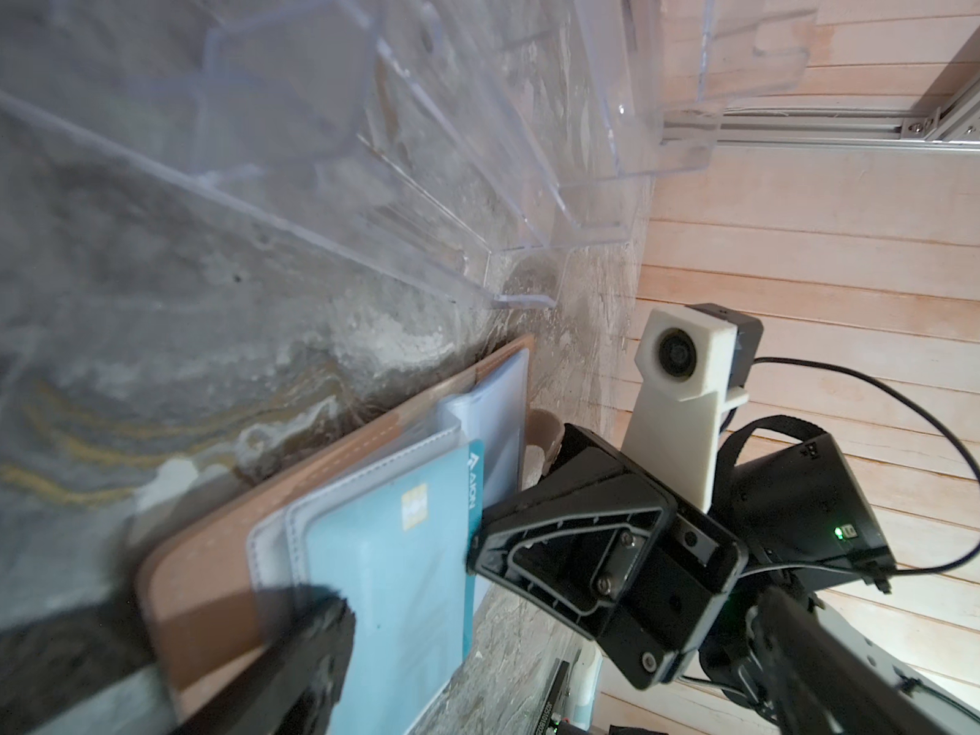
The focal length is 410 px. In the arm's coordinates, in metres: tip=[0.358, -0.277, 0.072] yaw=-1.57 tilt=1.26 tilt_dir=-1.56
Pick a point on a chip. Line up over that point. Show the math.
Chip: at (414, 507)
Where the gripper would land: (393, 560)
Offset right in the image ≈ 0.010 m
Offset up in the image ≈ 0.008 m
Image right, in the arm's axes = (cos(yaw), sin(yaw)) = (cos(-1.57), sin(-1.57)) = (0.001, -1.000)
Image up, in the arm's axes = (-sin(yaw), cos(yaw)) = (1.000, 0.001)
Move = offset right × image right + offset up × image up = 0.010 × (0.001, -1.000) + 0.008 × (1.000, 0.001) = (0.008, -0.010) m
New position = tip + move = (0.358, -0.277) + (0.008, -0.010) = (0.366, -0.287) m
Length of the move = √(0.008² + (-0.010)²) = 0.013 m
Lined up before moving (within 0.02 m)? 0.013 < 0.02, so yes
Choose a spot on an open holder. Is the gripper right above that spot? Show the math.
Open holder: at (204, 573)
Where the gripper would land: (393, 560)
Offset right in the image ≈ -0.033 m
Offset up in the image ≈ 0.030 m, after correcting for the viewing angle (in raw pixels, the point is below the landing spot)
Image right, in the arm's axes = (cos(yaw), sin(yaw)) = (cos(-1.57), sin(-1.57)) = (0.001, -1.000)
Image up, in the arm's axes = (-sin(yaw), cos(yaw)) = (1.000, 0.001)
Move = offset right × image right + offset up × image up = -0.033 × (0.001, -1.000) + 0.030 × (1.000, 0.001) = (0.030, 0.033) m
New position = tip + move = (0.358, -0.277) + (0.030, 0.033) = (0.388, -0.244) m
Length of the move = √(0.030² + 0.033²) = 0.045 m
Lined up (within 0.02 m)? 0.045 ≥ 0.02, so no
